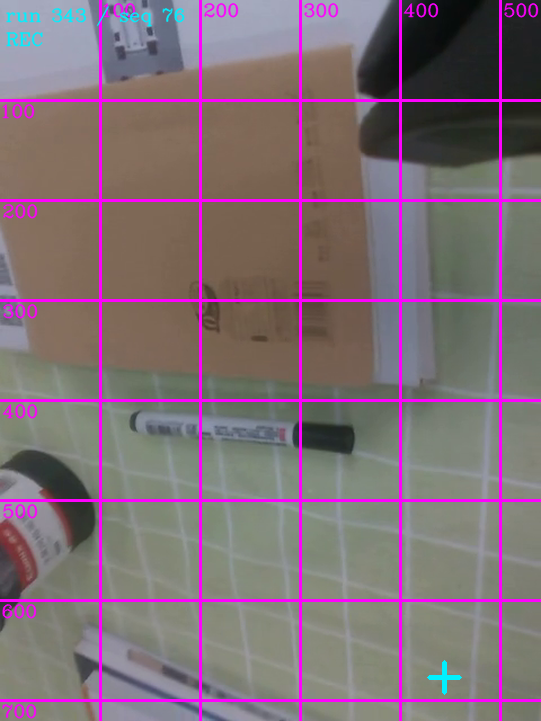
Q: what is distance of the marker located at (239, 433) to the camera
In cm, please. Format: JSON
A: {"estimate_cm": 38.9}
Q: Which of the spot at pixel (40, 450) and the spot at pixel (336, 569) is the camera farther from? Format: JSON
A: {"estimate": "spot at pixel (40, 450)"}
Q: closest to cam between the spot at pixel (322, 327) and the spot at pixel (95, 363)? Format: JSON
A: {"estimate": "spot at pixel (322, 327)"}
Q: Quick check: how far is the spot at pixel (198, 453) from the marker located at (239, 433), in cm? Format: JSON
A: {"estimate_cm": 5.4}
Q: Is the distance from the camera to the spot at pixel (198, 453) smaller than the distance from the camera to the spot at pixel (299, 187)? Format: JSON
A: {"estimate": false}
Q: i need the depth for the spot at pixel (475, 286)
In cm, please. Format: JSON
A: {"estimate_cm": 30.8}
